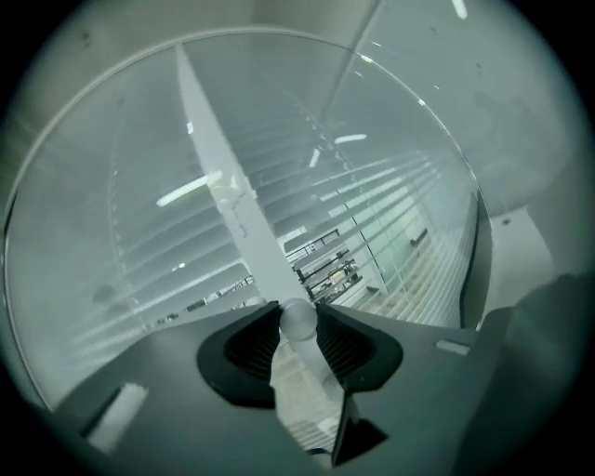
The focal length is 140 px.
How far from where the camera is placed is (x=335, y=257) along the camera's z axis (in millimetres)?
157

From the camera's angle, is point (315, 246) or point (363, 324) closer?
point (363, 324)

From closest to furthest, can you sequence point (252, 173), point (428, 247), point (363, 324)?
point (363, 324), point (252, 173), point (428, 247)

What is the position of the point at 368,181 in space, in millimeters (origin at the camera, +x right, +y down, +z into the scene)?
(113, -87, 200)

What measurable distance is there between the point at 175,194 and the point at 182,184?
1.4 centimetres

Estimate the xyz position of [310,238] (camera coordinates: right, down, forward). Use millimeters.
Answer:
(14, 2, 154)

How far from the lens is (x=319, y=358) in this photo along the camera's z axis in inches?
4.57

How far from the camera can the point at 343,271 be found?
156 mm

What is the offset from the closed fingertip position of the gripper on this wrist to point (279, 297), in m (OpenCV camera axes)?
(-0.023, -0.001, 0.005)

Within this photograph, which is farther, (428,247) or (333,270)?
(428,247)

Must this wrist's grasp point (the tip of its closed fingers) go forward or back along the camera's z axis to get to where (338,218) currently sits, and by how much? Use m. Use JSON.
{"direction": "forward", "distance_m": 0.060}

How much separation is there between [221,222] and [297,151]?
0.459ft

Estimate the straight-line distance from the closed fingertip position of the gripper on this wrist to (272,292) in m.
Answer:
0.030

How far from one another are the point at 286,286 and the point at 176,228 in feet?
0.399

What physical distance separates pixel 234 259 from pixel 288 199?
88 millimetres

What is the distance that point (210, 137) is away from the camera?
0.419 ft

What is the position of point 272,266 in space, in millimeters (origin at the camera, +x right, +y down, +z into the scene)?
(-21, 26, 118)

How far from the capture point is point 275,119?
18.4 cm

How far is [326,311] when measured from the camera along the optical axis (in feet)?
0.318

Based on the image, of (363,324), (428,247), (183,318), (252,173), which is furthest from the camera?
(428,247)

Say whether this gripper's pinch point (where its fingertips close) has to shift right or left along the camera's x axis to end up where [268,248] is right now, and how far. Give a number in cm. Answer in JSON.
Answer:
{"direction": "left", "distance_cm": 3.3}

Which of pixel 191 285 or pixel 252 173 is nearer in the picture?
pixel 191 285

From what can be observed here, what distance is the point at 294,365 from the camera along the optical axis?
110 millimetres

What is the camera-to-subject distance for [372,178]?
0.205 m

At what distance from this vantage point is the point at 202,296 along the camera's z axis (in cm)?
10.9

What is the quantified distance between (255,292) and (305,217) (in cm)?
9.6

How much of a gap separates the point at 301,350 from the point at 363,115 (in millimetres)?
447
